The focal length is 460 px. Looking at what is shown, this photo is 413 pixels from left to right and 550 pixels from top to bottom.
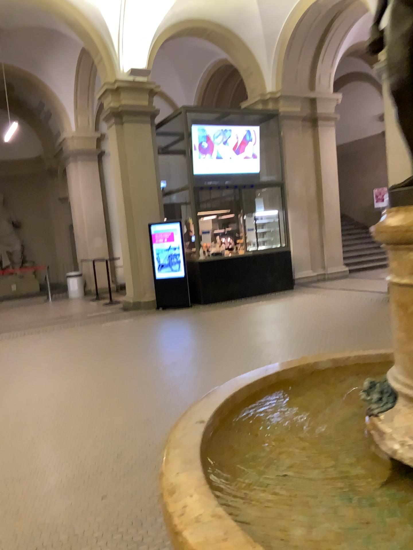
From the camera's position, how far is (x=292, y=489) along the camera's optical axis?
1.40 meters

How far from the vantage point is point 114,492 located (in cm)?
268

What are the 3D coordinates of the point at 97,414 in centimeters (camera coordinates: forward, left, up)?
(388, 92, -124)

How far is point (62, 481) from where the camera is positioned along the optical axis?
2.85 meters

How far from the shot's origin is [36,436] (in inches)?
140

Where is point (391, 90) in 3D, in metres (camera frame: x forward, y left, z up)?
(1.30, -0.53, 0.51)

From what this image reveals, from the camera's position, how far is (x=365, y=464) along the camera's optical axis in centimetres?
149

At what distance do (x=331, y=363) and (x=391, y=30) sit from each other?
1587mm

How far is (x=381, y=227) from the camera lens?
1.35 meters

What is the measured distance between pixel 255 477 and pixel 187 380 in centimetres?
312

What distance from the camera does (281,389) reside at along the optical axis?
2145mm

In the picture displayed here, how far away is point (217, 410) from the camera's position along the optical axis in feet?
5.91

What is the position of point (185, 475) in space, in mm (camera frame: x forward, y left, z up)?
(1256, 57, -566)

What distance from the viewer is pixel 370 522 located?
4.06 feet

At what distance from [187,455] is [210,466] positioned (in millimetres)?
159
